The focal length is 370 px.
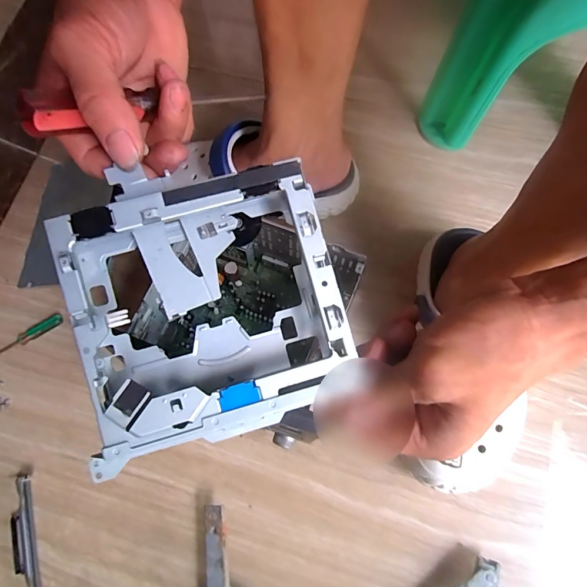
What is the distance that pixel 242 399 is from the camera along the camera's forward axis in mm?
188

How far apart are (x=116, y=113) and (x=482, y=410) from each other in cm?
23.8

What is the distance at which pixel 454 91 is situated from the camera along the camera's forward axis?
1.589ft

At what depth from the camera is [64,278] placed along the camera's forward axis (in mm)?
187

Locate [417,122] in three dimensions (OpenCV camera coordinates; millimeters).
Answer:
(169, -232, 529)

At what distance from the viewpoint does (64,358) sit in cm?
43.8

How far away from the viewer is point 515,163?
0.51m

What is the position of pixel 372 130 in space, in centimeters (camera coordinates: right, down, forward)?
(10.4, -21.4, 51.0)

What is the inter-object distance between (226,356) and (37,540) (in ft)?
1.16

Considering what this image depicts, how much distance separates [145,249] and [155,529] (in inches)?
12.93

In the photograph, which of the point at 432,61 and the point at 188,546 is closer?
the point at 188,546

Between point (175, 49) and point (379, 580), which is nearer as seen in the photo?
point (175, 49)

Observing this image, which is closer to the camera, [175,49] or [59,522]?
[175,49]

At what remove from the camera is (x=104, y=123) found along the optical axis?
0.656 ft

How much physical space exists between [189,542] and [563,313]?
39.2 cm

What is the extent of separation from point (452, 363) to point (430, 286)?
237 millimetres

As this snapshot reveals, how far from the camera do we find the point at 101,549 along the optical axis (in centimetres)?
37.3

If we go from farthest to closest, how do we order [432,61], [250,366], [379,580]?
[432,61] → [379,580] → [250,366]

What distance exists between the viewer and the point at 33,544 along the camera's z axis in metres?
0.37

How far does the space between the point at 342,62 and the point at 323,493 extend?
404 mm

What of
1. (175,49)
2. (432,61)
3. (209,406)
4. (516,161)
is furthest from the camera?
(432,61)

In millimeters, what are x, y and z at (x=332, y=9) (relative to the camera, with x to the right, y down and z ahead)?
(25, -185, 256)

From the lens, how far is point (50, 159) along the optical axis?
0.53 meters
